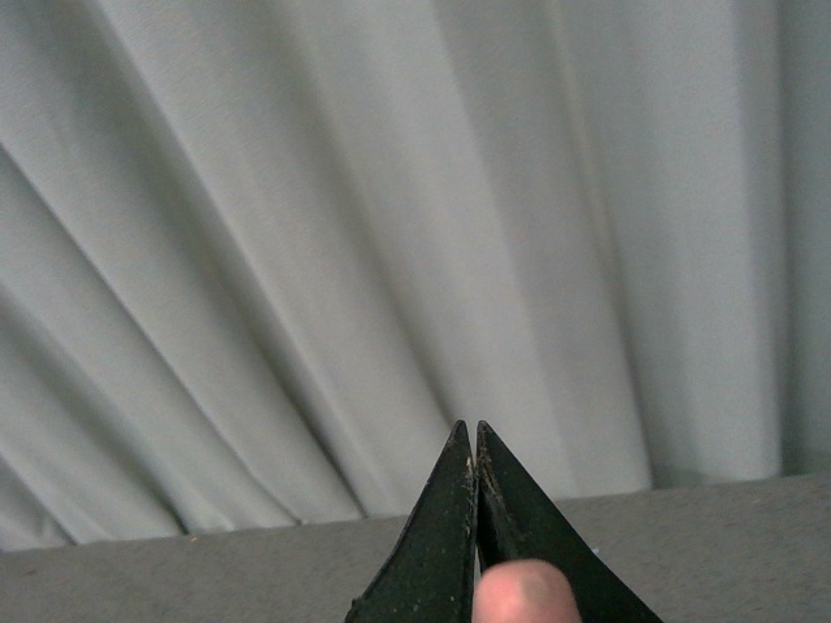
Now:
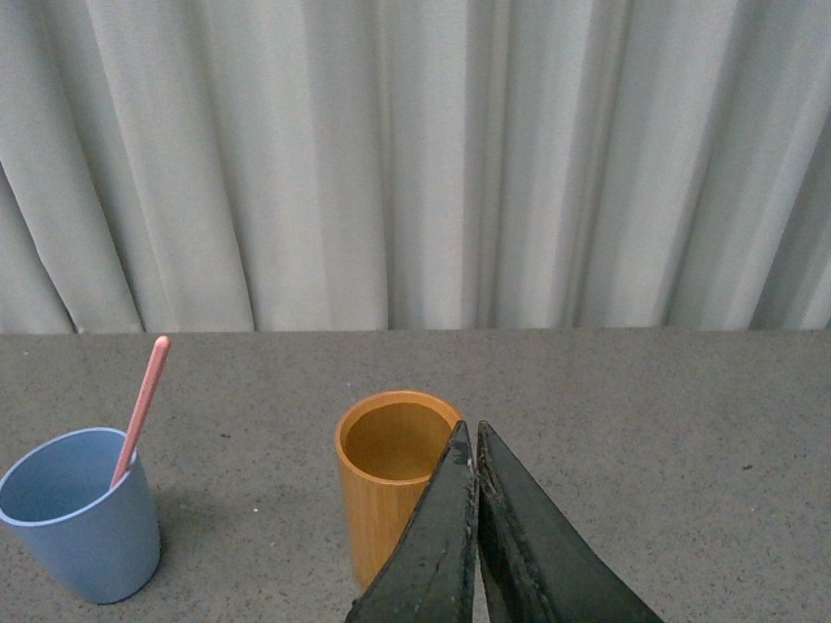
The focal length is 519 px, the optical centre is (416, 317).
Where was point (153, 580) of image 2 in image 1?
out of view
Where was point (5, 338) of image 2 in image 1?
[240, 537]
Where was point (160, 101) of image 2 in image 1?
[329, 311]
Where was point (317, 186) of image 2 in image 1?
[536, 357]
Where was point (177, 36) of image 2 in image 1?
[331, 236]
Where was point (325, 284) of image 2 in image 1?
[564, 455]
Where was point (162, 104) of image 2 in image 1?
[333, 313]
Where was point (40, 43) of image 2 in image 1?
[201, 278]
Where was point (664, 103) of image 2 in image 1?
out of view
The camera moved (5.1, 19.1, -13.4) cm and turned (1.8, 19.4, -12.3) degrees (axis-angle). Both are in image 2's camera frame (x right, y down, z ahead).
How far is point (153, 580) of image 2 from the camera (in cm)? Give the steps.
Match in image 1: out of view, so can't triangulate
Estimated depth ~ 36.8 cm
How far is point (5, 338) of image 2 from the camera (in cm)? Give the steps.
Match in image 1: (240, 537)
Lens distortion: small
With the camera's turn undone = (240, 537) rotated by (-1.8, -19.4, 12.3) degrees = (-56, 534)
Disparity in y = 534 - 338 = 196 px
Pixels from centre = 534 - 317 = 217 px
Depth = (focal length * move down - pixels from centre * move ahead) / disparity = (519 * 19.1 - 217 * (-13.4)) / 196 = (9912.9 - (-2907.8)) / 196 = 12820.7 / 196 = 65.4 cm
